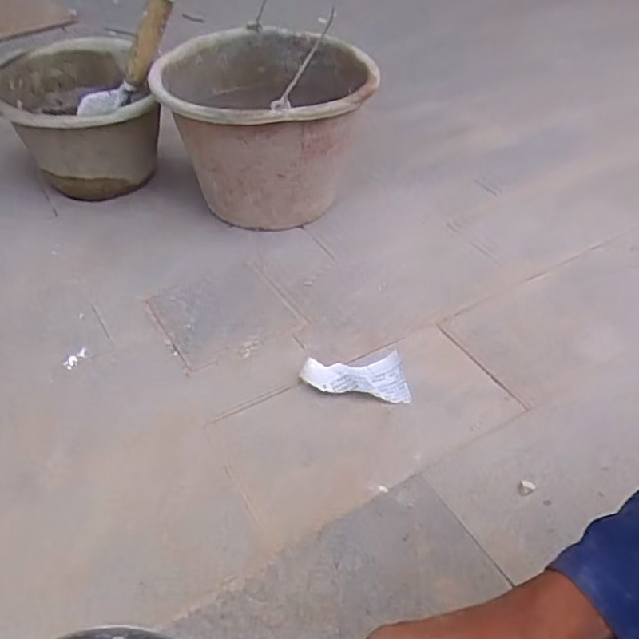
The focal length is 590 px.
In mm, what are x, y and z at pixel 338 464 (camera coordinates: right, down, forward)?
(18, 136, 553)

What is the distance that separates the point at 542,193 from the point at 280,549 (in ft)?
2.42

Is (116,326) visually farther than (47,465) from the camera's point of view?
Yes

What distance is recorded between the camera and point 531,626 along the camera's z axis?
279 millimetres

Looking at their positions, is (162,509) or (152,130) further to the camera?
(152,130)

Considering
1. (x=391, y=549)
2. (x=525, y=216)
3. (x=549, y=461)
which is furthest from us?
(x=525, y=216)

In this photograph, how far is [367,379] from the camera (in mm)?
633

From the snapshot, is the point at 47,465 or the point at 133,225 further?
the point at 133,225

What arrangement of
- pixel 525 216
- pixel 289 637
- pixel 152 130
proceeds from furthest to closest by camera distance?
pixel 525 216, pixel 152 130, pixel 289 637

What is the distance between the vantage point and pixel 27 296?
703 mm

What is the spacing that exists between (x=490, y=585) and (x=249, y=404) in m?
0.28

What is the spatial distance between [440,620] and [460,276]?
53.8 cm

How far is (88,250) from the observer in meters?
0.76

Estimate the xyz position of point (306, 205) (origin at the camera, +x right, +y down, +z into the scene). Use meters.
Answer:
(-0.019, -0.160, 0.831)

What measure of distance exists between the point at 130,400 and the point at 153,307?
0.468 feet

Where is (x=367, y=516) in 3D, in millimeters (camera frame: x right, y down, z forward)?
(42, 176, 526)

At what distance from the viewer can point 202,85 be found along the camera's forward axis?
83.7 cm

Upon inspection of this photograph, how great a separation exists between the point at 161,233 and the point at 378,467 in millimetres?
456

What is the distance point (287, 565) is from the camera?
48.8cm

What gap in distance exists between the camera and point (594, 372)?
2.132 feet

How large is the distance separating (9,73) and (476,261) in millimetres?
700

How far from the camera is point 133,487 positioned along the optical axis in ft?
1.76

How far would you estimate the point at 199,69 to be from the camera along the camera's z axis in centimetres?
82.7
